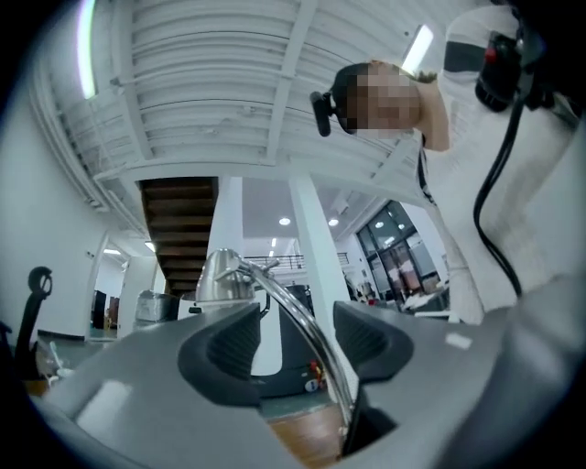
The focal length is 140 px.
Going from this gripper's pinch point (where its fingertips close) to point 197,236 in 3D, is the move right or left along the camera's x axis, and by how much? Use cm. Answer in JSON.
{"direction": "left", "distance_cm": 156.3}

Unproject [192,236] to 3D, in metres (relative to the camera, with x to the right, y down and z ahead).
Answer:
(-1.626, 0.040, 1.882)

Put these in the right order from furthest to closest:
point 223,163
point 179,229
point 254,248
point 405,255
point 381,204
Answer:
point 254,248, point 381,204, point 405,255, point 179,229, point 223,163

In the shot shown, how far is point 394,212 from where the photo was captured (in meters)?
4.660

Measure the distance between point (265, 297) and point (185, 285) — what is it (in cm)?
208.9

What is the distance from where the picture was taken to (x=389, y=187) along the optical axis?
2.258 meters

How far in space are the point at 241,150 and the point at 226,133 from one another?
0.891 ft

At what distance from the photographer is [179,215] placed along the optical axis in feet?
5.830

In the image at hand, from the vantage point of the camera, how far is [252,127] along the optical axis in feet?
4.290

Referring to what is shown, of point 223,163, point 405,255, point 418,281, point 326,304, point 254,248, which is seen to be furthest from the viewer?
point 254,248

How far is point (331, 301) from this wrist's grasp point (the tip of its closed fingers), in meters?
0.881

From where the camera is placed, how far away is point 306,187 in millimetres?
1432

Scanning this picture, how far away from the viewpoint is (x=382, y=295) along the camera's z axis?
183.88 inches

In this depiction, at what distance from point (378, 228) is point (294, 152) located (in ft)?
17.173

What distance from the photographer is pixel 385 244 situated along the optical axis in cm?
499.5

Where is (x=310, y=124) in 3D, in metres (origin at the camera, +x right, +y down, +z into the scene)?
(0.178, -1.323, 1.395)

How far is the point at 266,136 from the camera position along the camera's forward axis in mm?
1424

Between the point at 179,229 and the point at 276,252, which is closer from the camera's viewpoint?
the point at 179,229

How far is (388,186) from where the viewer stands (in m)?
2.260

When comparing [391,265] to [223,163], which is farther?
[391,265]

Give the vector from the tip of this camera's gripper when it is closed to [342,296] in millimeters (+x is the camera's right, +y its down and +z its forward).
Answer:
(321, 383, 784)

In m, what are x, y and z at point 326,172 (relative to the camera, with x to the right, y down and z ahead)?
(0.420, -0.854, 1.796)

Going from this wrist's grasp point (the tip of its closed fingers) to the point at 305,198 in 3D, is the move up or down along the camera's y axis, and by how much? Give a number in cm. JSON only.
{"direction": "up", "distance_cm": 40.7}

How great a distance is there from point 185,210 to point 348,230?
658.8 centimetres

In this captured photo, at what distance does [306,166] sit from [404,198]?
7.411 feet

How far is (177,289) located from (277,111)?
3264mm
